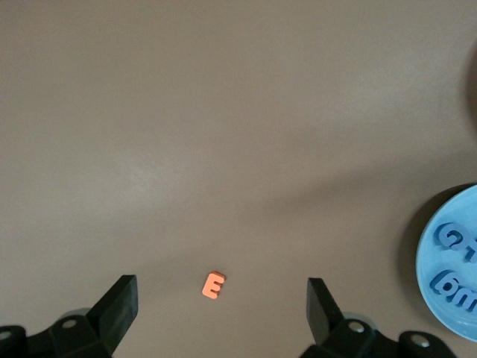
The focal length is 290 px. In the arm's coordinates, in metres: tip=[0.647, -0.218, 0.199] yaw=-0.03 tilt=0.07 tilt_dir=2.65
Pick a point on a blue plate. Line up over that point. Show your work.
Blue plate: pixel (455, 321)
Where the gripper would land: (242, 221)
Offset right in the picture ~ 0.256 m
Offset up in the picture ~ -0.121 m
Picture right, in the arm's axes = (cos(yaw), sin(yaw)) = (cos(-0.03), sin(-0.03)) = (1.000, -0.030)
Picture up, in the arm's axes = (-sin(yaw), cos(yaw)) = (0.030, 1.000)
Move = offset right * picture right + offset up * picture up = 0.256 * (1.000, -0.030) + (-0.121) * (0.030, 1.000) = (0.252, -0.129) m
Goal = tip + move = (0.647, -0.218) + (0.252, -0.129) = (0.899, -0.347) m
Length of the move = sqrt(0.252**2 + (-0.129)**2) = 0.283 m
Lined up already (within 0.02 m)? 0.283 >= 0.02, so no
